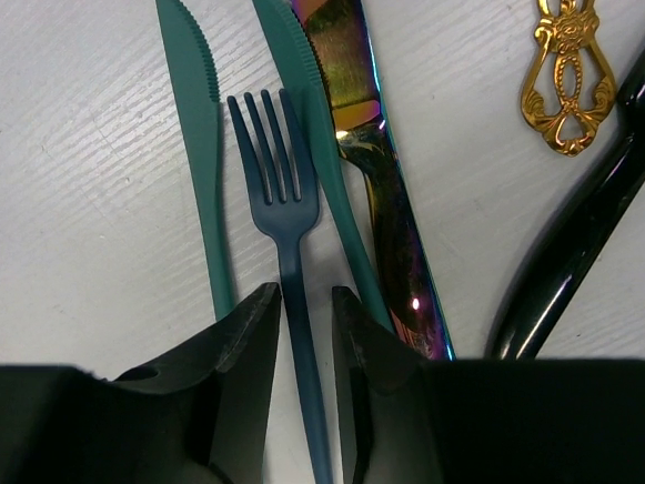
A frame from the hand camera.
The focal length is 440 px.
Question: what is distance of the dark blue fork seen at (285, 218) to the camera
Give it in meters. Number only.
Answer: 0.141

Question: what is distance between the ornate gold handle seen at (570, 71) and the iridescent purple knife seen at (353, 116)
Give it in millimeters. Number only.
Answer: 62

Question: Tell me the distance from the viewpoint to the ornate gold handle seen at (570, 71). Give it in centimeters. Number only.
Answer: 12.2

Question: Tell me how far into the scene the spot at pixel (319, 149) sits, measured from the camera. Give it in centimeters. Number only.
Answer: 13.3

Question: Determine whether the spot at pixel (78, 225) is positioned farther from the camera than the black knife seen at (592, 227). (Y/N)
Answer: Y

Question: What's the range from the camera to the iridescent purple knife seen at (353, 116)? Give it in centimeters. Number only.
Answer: 13.0

